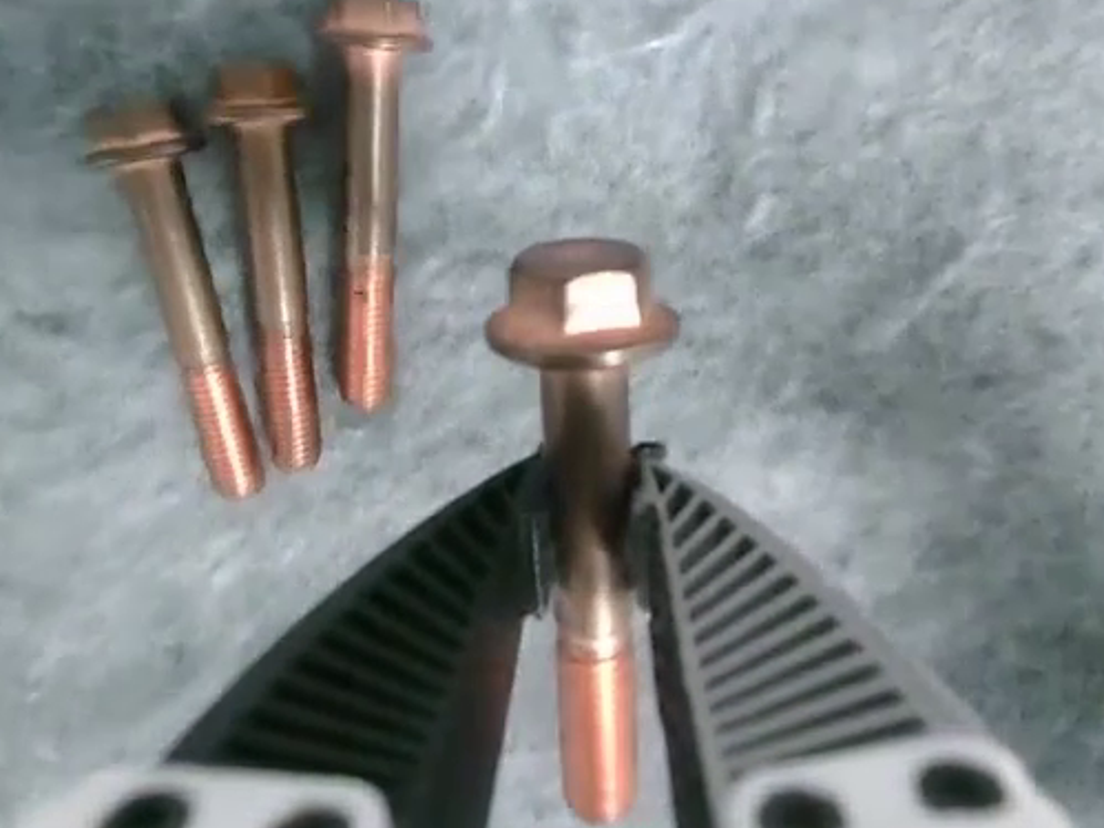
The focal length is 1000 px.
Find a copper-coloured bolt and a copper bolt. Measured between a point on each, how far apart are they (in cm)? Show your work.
Copper-coloured bolt: pixel (582, 315), depth: about 11.7 cm
Copper bolt: pixel (136, 140), depth: about 16.8 cm
Difference in the image plane: about 8.2 cm
Depth difference = 16.8 - 11.7 = 5.1 cm
Straight-line distance = sqrt(difference in the image plane^2 + depth difference^2) = sqrt(8.2^2 + 5.1^2) = 9.7 cm
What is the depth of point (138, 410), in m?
0.191
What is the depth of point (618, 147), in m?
0.181
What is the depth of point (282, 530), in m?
0.197
